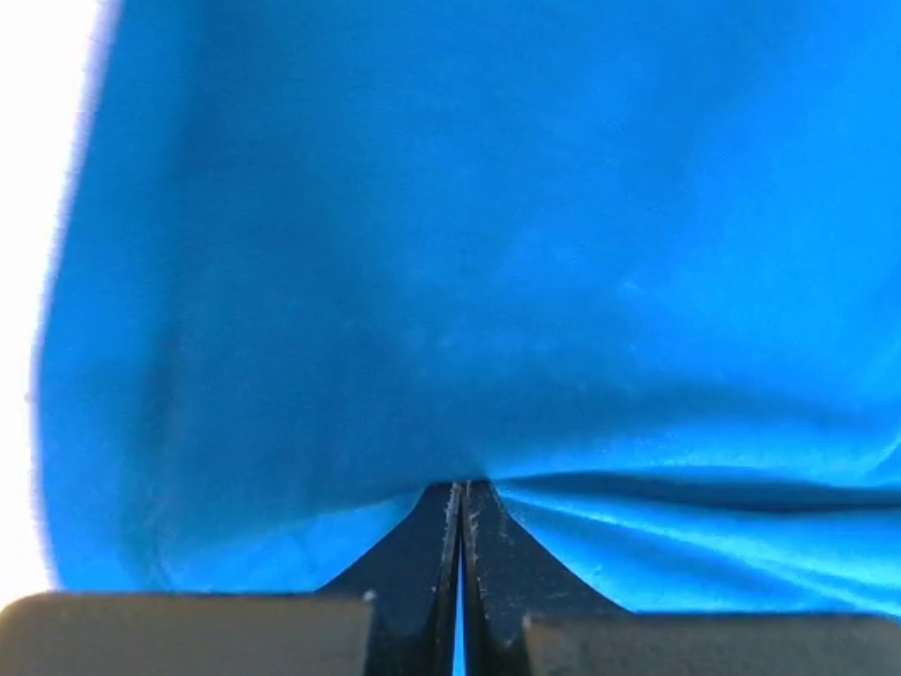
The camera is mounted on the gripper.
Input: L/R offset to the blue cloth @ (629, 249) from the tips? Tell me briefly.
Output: Roughly 31 mm to the right for the blue cloth.
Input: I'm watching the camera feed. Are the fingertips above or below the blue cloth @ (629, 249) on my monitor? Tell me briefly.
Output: In the picture, the fingertips are below the blue cloth @ (629, 249).
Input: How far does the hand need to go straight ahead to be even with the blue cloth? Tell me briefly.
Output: Around 17 mm to go.
